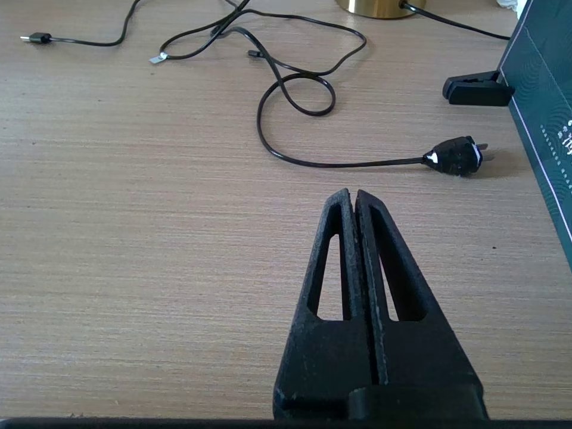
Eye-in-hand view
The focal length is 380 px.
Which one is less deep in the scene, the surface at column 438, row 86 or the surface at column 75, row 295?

The surface at column 75, row 295 is nearer the lens.

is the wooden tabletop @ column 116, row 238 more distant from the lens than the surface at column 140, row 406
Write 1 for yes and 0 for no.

1

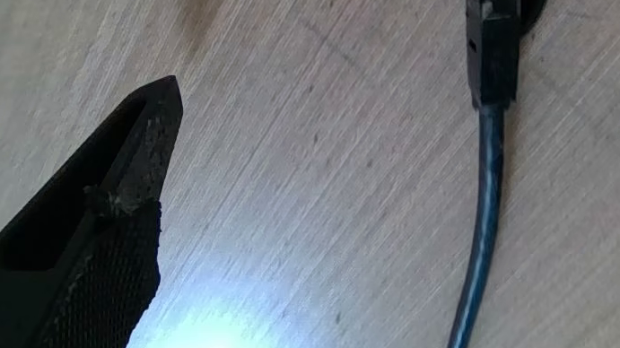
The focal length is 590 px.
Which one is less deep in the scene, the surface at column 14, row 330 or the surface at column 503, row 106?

The surface at column 14, row 330 is nearer the lens.

